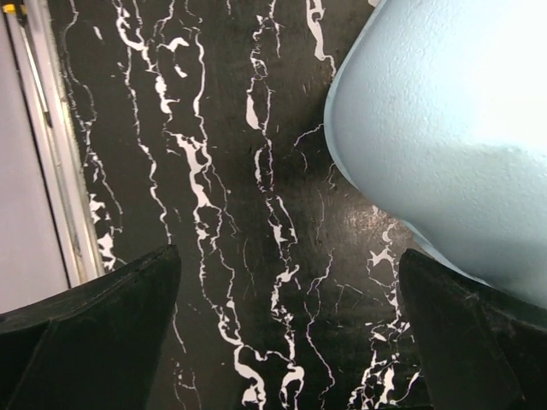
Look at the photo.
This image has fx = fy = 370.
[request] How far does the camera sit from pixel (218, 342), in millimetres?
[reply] 343 mm
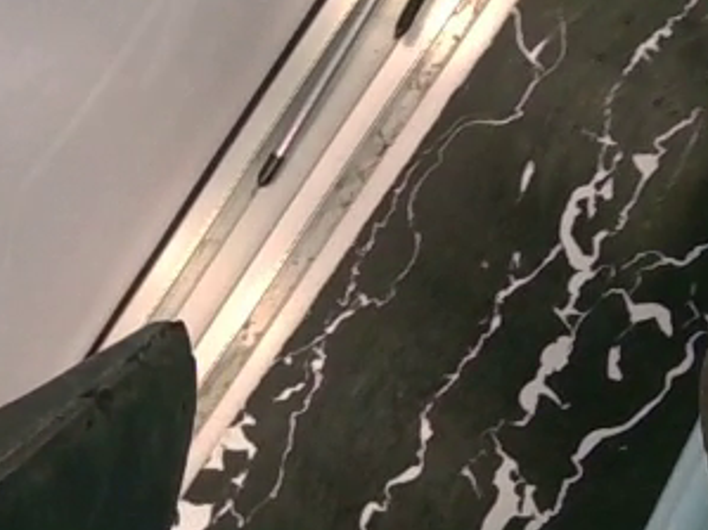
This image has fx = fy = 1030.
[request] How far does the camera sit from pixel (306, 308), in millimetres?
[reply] 364 mm
